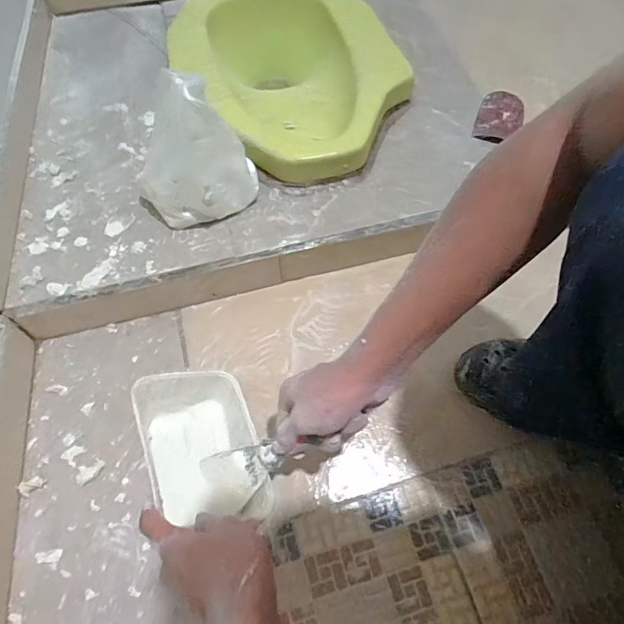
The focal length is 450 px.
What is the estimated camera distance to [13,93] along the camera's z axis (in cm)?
66.4

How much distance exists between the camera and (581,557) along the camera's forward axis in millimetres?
507

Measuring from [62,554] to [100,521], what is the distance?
1.91 inches

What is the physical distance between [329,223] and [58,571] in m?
0.523

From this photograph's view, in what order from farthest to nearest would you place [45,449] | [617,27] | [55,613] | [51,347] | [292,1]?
[617,27]
[292,1]
[51,347]
[45,449]
[55,613]

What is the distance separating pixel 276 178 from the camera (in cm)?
64.1

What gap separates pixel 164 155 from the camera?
1.759ft

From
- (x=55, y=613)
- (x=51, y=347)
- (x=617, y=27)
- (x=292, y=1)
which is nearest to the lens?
(x=55, y=613)

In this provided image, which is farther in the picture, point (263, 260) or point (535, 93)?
point (535, 93)

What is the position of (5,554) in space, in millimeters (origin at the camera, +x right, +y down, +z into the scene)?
(-336, 266, 488)

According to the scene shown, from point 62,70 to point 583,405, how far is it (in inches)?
36.97

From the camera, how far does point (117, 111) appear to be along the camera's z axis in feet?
2.348

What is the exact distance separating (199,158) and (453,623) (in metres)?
0.600

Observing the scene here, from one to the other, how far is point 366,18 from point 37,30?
56.9cm

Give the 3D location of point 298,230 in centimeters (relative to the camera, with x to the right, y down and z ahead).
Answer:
(-1.9, -11.1, 60.9)

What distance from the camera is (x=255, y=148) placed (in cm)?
62.4

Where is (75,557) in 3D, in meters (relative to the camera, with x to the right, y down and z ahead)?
(-0.262, 0.273, 0.494)

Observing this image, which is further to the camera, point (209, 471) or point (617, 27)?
point (617, 27)

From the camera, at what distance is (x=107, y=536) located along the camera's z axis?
50.4 cm

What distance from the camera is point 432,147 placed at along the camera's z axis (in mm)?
692

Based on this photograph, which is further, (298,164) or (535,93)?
(535,93)

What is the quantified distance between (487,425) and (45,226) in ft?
2.113

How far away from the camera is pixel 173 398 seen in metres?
0.533
